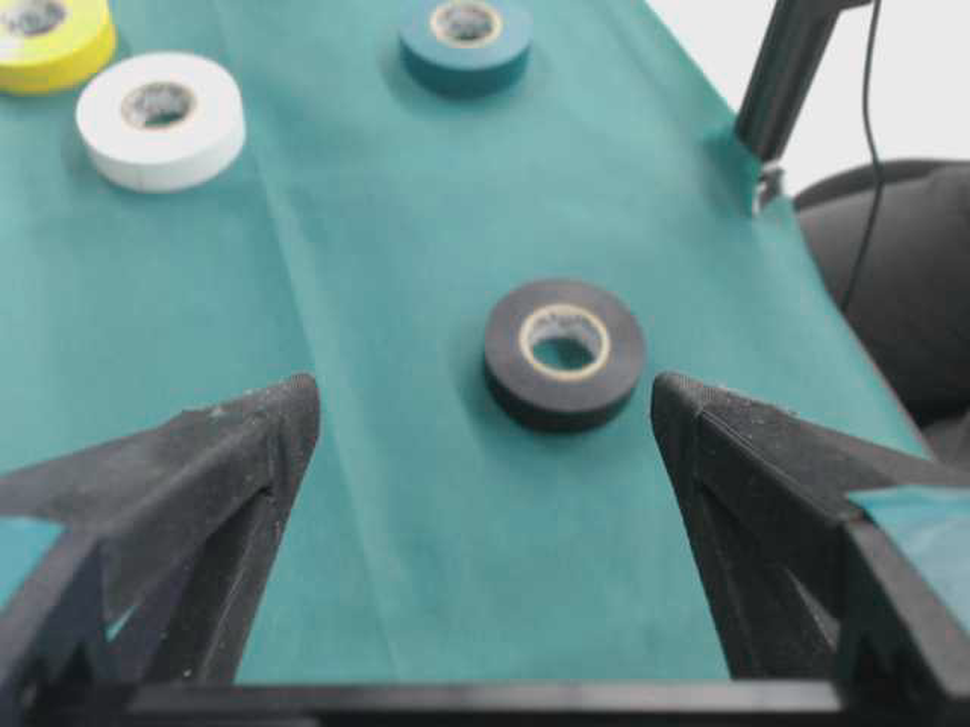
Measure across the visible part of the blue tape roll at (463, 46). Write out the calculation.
Real size: about 6.6 cm
Edge pixels: (402, 47), (529, 47)
Size in pixels = 529 - 402 = 127 px
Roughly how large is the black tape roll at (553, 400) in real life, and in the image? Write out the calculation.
Real size: about 6.5 cm
Edge pixels: (485, 355), (644, 355)
Size in pixels = 644 - 485 = 159 px
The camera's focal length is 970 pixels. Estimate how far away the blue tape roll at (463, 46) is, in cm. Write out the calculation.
Distance = focal length * real size / size in pixels = 970 * 6.6 / 127 = 50.4 cm
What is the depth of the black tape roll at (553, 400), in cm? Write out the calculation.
Distance = focal length * real size / size in pixels = 970 * 6.5 / 159 = 39.7 cm
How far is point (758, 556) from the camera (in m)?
0.13
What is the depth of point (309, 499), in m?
0.37
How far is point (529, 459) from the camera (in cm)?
38.6
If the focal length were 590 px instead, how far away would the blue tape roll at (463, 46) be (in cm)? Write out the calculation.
Distance = focal length * real size / size in pixels = 590 * 6.6 / 127 = 30.7 cm
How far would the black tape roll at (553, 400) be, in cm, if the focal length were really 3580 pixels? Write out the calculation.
Distance = focal length * real size / size in pixels = 3580 * 6.5 / 159 = 146.4 cm
